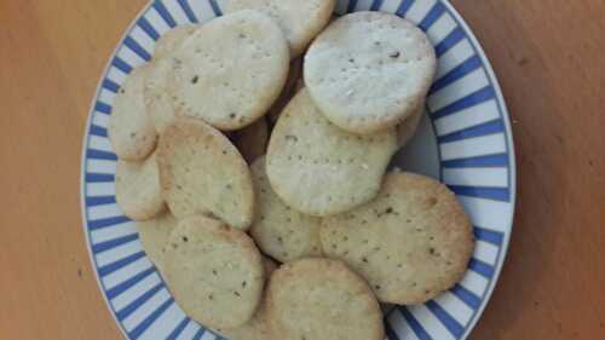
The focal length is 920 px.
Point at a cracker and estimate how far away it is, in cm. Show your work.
Location: (404, 240)
Endpoints: (322, 242), (472, 237)
Size in pixels = √((472 - 322)² + (242 - 237)²) = 150 px
Actual size ≈ 6.9 cm
Depth = focal length · actual size / size in pixels = 920 · 6.9 / 150 = 42.3 cm
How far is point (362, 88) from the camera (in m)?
0.42
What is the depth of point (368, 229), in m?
0.43
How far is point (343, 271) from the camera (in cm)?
43.0
